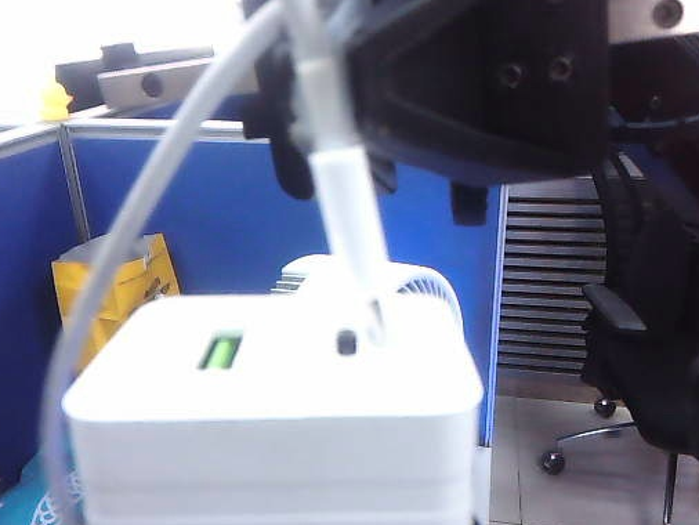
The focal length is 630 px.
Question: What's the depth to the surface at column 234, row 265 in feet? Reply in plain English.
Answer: About 3ft.

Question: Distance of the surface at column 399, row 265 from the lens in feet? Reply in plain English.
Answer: I'd say 2ft.

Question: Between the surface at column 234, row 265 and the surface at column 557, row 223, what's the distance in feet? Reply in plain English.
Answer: Roughly 5ft in a straight line.

